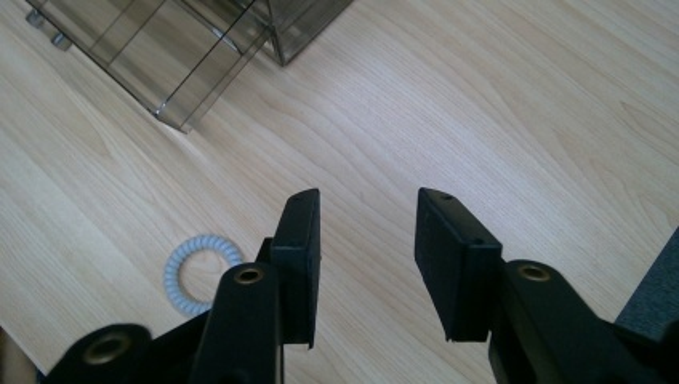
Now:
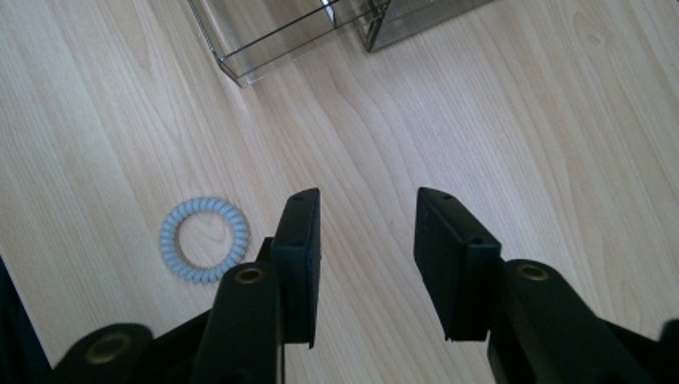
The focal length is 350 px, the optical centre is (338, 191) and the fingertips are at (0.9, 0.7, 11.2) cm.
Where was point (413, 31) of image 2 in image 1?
[313, 35]
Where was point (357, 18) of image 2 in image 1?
[257, 40]
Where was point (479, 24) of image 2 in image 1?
[366, 9]
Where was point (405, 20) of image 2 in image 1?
[300, 27]
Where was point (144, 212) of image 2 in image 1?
[145, 273]
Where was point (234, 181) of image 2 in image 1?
[213, 216]
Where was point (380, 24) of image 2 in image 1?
[277, 37]
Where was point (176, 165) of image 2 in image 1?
[159, 222]
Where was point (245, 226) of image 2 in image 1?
[235, 248]
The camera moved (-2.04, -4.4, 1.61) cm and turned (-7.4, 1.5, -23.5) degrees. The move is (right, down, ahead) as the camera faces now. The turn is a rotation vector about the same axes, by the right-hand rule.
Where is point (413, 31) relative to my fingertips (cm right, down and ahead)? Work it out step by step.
Match in image 1: (313, 35)
Lens distortion: small
Corrected for the turn = (313, 35) rotated by (7.4, -1.5, 23.5) degrees = (380, -20)
Parallax in y = -20 - 31 = -51 px
Pixels from centre = -20 - 191 = -211 px
Depth = (focal length * move down - pixels from centre * move ahead) / parallax = (350 * (-4.4) - (-211) * 1.61) / (-51) = (-1540 - (-339.71)) / (-51) = -1200.29 / (-51) = 23.5 cm
Right of the camera: about 5.1 cm
Down from the camera: about -10.9 cm
From the fingertips = (right, down, depth) - fingertips = (5.1, -10.9, 23.5) - (0.9, 0.7, 11.2) = (4.2, -11.6, 12.3) cm
Would closing now pinch that exact spot? no
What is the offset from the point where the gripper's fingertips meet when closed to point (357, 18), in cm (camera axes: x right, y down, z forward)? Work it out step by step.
Match in image 1: (257, 40)
Lens distortion: small
Corrected for the turn = (257, 40) rotated by (7.4, -1.5, 23.5) degrees = (323, -41)
Parallax in y = -41 - 18 = -59 px
Pixels from centre = -41 - 191 = -232 px
Depth = (focal length * move down - pixels from centre * move ahead) / parallax = (350 * (-4.4) - (-232) * 1.61) / (-59) = (-1540 - (-373.52)) / (-59) = -1166.48 / (-59) = 19.8 cm
Right of the camera = (x - centre x) * depth / focal length = (357 - 338) * 19.8 / 350 = 1.1 cm
Down from the camera = (y - centre y) * depth / focal length = (18 - 191) * 19.8 / 350 = -9.8 cm
From the fingertips = (right, down, depth) - fingertips = (1.1, -9.8, 19.8) - (0.9, 0.7, 11.2) = (0.2, -10.5, 8.6) cm
Would closing now pinch that exact spot? no
